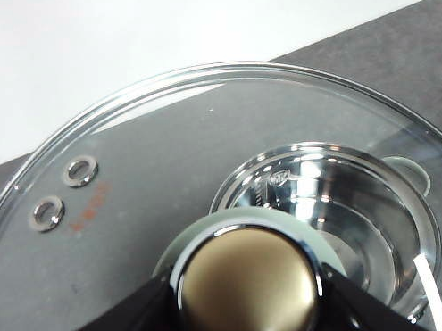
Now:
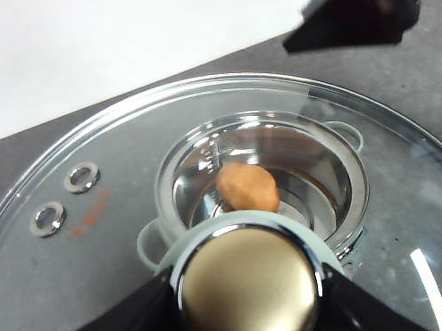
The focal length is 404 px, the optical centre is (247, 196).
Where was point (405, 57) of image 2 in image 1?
out of view
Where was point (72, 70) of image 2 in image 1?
[113, 83]
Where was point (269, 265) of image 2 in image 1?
moved
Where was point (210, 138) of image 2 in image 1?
[260, 173]
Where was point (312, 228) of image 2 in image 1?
[365, 270]
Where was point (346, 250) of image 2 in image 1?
[415, 316]
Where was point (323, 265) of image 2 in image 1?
on the gripper
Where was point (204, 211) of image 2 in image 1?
hidden
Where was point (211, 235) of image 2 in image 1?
moved
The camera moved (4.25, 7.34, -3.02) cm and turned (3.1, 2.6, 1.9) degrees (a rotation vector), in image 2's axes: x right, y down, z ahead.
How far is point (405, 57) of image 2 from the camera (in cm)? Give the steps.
Match in image 1: out of view, so can't triangulate
Depth by eye ~ 83.0 cm
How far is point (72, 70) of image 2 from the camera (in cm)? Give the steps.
Match in image 1: (113, 83)
Lens distortion: small
Corrected for the turn = (113, 83) rotated by (-3.1, -2.6, -1.9) degrees = (91, 109)
Disparity in y = 109 - 70 = 39 px
Pixels from centre = 109 - 196 = -87 px
Depth = (focal length * move down - pixels from centre * move ahead) / disparity = (404 * 7.34 - (-87) * (-3.02)) / 39 = (2965.36 - 262.74) / 39 = 2702.62 / 39 = 69.3 cm
